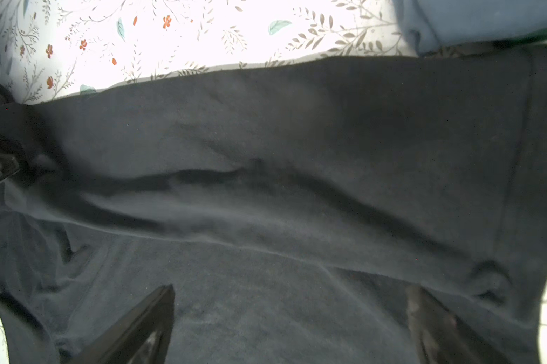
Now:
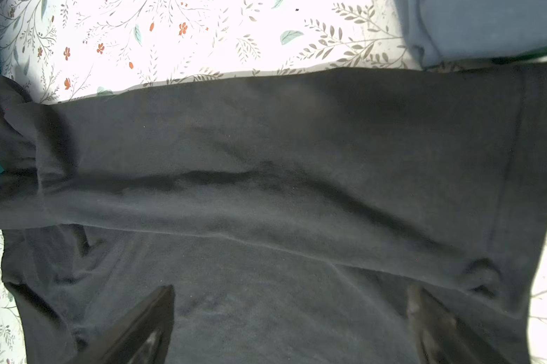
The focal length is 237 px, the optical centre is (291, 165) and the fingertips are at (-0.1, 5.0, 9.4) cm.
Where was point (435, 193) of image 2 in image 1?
[435, 190]
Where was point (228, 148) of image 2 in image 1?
[215, 145]
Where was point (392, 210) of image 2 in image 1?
[389, 209]
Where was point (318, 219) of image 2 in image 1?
[309, 219]
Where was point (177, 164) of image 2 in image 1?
[164, 164]
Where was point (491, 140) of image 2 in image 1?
[497, 131]
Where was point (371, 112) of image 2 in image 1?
[366, 104]
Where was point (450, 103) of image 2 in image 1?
[451, 91]
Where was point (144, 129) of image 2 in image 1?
[128, 127]
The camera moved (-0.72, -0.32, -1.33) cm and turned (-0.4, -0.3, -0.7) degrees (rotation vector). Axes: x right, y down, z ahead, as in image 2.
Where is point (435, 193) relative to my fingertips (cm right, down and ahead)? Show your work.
Match in image 1: (435, 190)
Lens distortion: small
Corrected for the turn = (435, 190) rotated by (0.4, 0.3, 0.7) degrees = (436, 190)
Disparity in y = 190 - 193 = -3 px, too small to triangulate
Depth by eye: about 15.6 cm
Right of the camera = (x - centre x) * depth / focal length = (435 - 291) * 15.6 / 237 = 9.5 cm
Down from the camera = (y - centre y) * depth / focal length = (193 - 165) * 15.6 / 237 = 1.8 cm
Offset = (right, down, depth) - fingertips = (9.5, 1.8, 15.6) - (-0.1, 5.0, 9.4) = (9.6, -3.2, 6.2) cm
Between the fingers? no
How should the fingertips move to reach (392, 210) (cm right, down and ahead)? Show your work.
Match in image 1: (389, 209)
Lens distortion: small
Corrected for the turn = (389, 209) rotated by (0.4, 0.3, 0.7) degrees = (390, 209)
Disparity in x = 390 - 392 = -2 px, too small to triangulate
Depth by eye: about 16.4 cm
Right of the camera: about 7.1 cm
Down from the camera: about 3.0 cm
Offset = (right, down, depth) - fingertips = (7.1, 3.0, 16.4) - (-0.1, 5.0, 9.4) = (7.2, -2.0, 7.0) cm
Between the fingers? no
